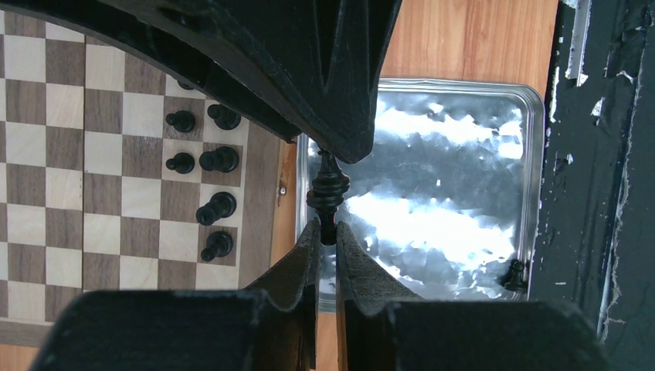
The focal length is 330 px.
Depth estimate for pixel 618,198, please. Answer in centimeters. Number only.
26.8
From this vantage point, how far off is pixel 341,66? Answer in centimeters. Number only.
9.3
Say the depth of pixel 254,253. Answer in centimeters. Number only.
25.4
